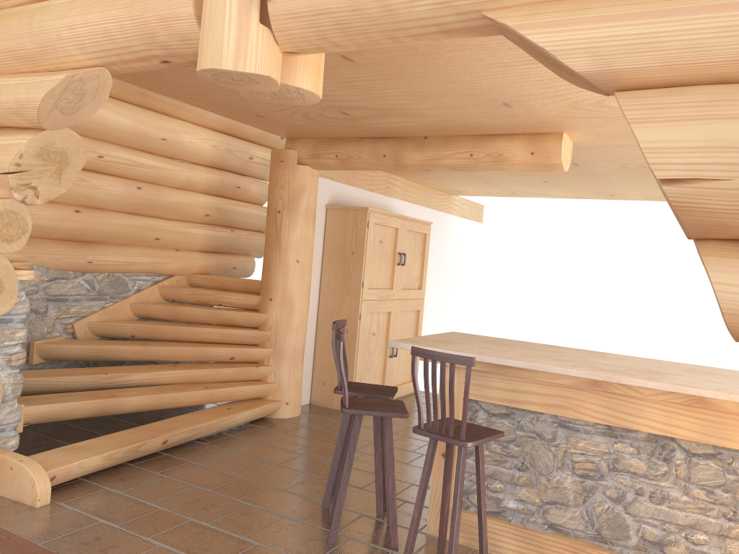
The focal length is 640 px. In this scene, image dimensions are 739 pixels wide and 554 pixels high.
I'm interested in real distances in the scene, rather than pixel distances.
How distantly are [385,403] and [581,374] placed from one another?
126 cm

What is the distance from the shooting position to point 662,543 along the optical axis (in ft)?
11.9

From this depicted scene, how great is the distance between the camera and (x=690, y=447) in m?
3.56

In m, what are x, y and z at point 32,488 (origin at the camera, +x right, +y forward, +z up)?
(-2.19, 4.16, -1.38)

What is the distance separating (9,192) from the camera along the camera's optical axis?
161 inches

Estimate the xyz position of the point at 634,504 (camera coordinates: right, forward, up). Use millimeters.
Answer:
(1532, 3696, -1315)

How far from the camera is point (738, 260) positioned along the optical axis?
2.07m

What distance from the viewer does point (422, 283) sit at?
888cm

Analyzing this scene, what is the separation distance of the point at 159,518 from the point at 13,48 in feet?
10.0

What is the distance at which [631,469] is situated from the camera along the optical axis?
370 cm

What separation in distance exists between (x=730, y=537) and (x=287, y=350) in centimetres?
457

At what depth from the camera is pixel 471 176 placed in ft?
28.2

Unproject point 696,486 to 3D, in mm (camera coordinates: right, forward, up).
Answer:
(1829, 3576, -1171)

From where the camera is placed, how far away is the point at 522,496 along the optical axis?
4025 millimetres

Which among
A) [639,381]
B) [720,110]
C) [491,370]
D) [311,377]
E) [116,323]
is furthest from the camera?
[311,377]

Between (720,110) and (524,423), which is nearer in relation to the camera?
(720,110)

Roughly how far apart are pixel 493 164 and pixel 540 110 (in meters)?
1.08

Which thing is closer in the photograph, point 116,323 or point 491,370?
point 491,370

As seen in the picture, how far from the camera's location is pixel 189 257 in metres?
7.44

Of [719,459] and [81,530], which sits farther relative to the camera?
[81,530]

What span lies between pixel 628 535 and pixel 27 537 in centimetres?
350

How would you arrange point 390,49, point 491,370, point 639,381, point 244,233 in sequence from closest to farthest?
point 639,381, point 390,49, point 491,370, point 244,233

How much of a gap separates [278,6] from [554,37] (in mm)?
1281
